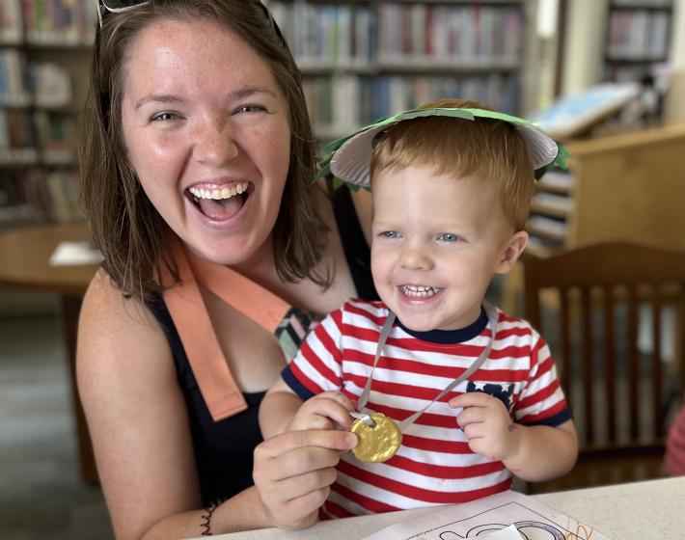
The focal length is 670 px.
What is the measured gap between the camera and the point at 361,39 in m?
4.74

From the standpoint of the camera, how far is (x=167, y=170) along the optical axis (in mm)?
1011

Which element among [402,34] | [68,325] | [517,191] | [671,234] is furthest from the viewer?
[402,34]

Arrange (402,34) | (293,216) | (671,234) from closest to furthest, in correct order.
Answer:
(293,216) → (671,234) → (402,34)

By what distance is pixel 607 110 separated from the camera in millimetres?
3359

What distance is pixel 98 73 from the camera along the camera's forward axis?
1.06m

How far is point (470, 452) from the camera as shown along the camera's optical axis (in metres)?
0.99

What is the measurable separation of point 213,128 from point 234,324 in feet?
1.20

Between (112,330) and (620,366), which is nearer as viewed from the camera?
(112,330)

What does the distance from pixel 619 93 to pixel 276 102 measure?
300cm

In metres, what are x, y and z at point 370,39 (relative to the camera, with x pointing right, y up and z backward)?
(0.20, 1.64, -4.74)

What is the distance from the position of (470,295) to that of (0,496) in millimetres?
2305

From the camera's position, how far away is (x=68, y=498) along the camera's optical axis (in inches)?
98.8

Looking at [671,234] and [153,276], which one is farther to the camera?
[671,234]

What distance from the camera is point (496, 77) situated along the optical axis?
5.04 m

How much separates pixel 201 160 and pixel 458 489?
24.5 inches

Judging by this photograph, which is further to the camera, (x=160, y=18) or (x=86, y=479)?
(x=86, y=479)

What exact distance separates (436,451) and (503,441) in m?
0.12

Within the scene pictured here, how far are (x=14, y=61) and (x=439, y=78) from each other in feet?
9.60

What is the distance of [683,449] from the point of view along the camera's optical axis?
1.39 metres

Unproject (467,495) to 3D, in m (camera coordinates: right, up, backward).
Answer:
(0.19, -0.33, -0.99)

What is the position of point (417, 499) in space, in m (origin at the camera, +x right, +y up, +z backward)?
(0.11, -0.34, -0.98)

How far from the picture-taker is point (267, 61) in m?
1.05
